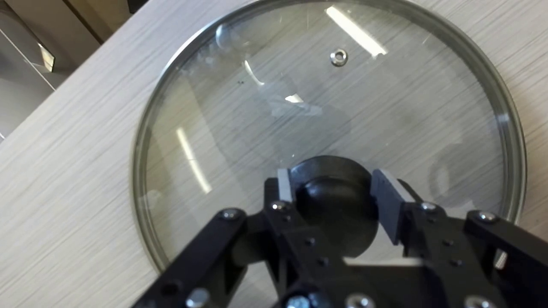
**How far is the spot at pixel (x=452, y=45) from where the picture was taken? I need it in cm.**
19.1 centimetres

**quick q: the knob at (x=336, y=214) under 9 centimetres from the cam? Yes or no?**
No

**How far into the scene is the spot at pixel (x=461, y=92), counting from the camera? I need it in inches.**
7.8 inches

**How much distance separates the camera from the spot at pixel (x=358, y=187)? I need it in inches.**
6.5 inches

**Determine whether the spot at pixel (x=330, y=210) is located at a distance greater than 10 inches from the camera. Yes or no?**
No

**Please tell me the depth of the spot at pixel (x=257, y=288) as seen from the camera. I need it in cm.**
23.5 centimetres

